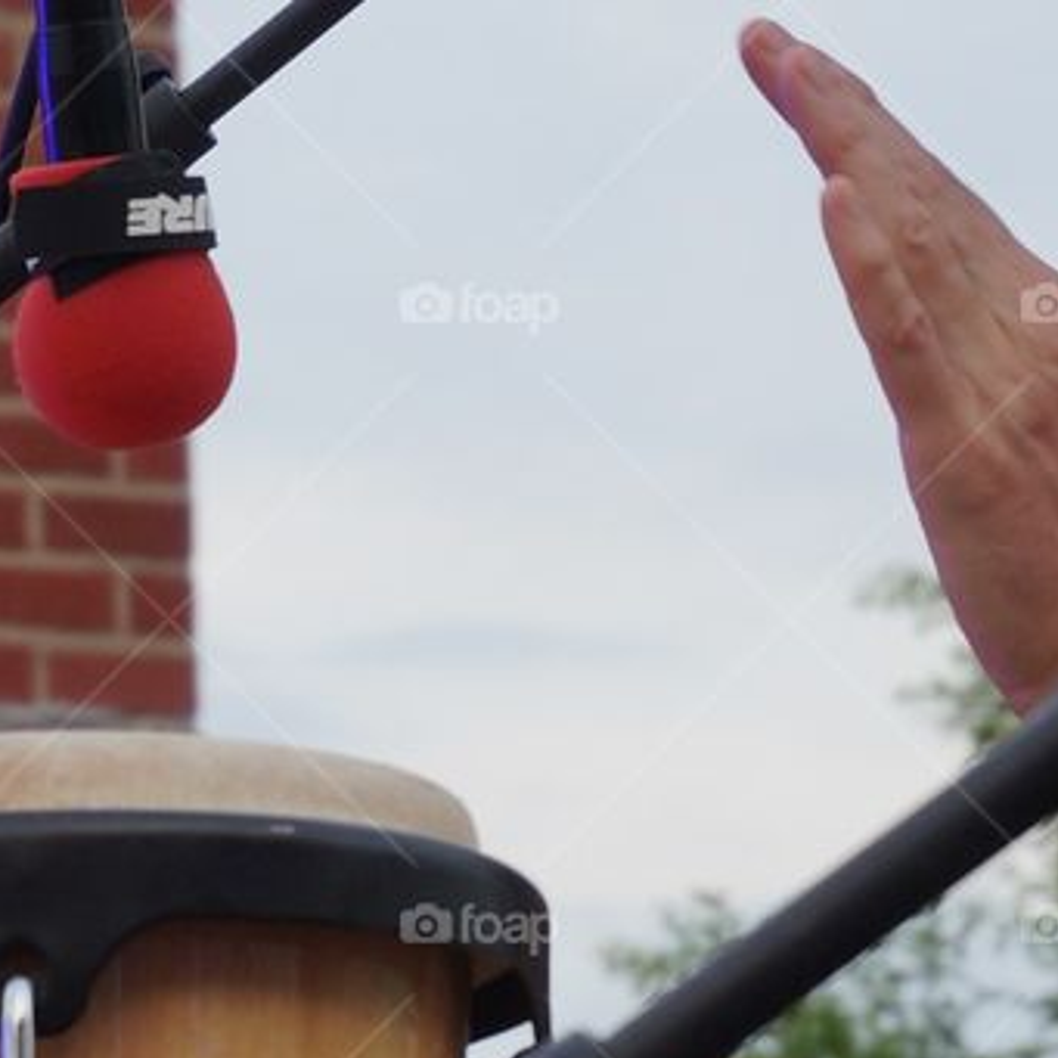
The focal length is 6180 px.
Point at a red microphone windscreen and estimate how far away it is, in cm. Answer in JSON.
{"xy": [125, 345], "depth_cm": 140.1}
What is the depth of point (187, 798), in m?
1.526
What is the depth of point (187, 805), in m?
1.526
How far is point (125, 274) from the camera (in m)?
1.400
